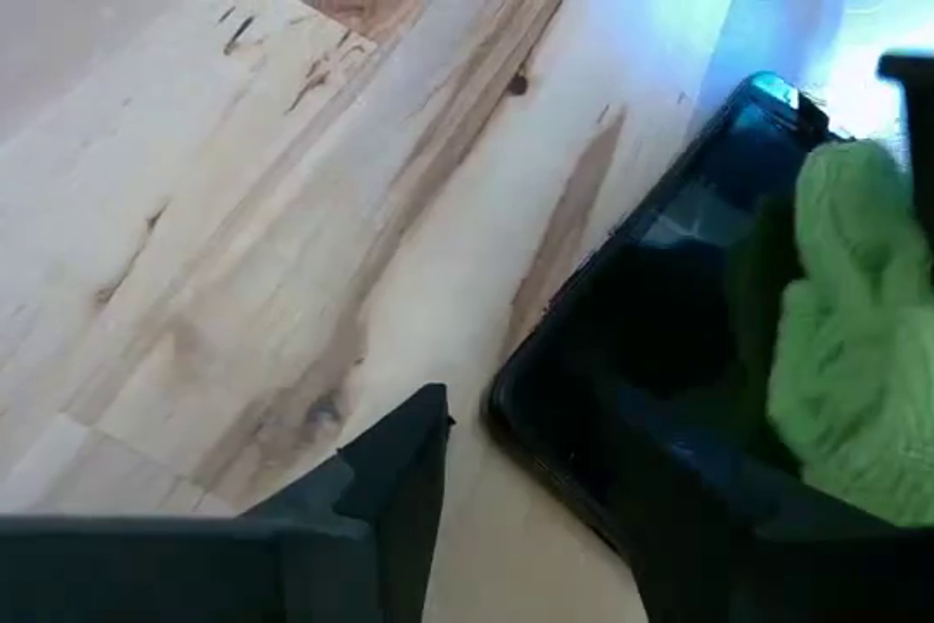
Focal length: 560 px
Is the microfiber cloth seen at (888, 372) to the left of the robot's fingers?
No
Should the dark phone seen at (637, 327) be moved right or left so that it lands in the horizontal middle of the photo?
left
